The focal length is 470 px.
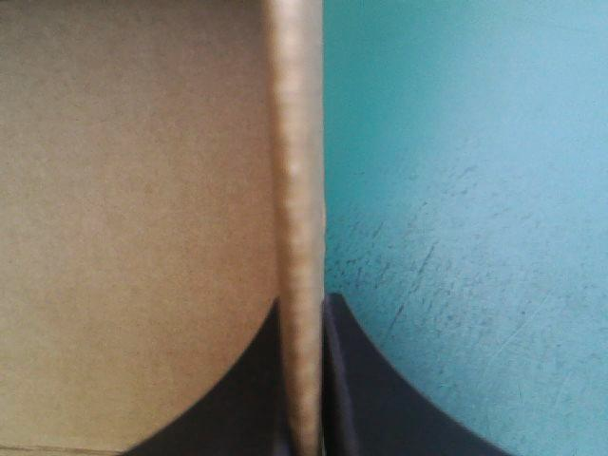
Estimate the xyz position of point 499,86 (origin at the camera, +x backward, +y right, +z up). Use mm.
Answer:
(-424, 176, 107)

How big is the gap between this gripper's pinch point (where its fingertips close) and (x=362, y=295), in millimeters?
273

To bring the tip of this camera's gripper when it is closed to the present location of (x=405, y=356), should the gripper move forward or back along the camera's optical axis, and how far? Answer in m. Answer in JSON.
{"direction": "forward", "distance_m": 0.241}

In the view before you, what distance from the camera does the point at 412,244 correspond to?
0.392 m

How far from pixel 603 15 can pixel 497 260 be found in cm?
24.7

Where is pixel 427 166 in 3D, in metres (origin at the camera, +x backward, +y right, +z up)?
(-0.414, 0.109, 0.034)

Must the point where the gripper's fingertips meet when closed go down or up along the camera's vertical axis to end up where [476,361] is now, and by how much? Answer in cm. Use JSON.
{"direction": "down", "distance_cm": 8.3}

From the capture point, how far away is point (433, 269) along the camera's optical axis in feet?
1.252

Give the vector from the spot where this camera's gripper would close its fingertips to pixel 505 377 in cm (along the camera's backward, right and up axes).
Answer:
(-21.9, 14.5, -9.2)

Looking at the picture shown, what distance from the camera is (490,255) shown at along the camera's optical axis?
0.374 m

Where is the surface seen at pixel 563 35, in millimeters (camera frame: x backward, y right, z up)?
(-425, 234, 153)

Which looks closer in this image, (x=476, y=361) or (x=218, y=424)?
(x=218, y=424)

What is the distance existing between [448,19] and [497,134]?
13.6 cm

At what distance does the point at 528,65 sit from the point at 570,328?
0.230 meters

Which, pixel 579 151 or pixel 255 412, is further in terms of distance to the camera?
pixel 579 151

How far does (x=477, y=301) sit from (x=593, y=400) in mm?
96

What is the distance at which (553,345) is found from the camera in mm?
341

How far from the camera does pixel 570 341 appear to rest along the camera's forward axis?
13.36 inches

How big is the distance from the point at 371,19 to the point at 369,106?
10.6cm

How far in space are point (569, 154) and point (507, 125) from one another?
0.054m

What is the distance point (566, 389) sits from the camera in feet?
1.083

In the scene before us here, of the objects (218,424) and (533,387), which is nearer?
(218,424)

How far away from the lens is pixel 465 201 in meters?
0.395

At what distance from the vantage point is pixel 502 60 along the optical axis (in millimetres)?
433

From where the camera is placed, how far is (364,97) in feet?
1.496
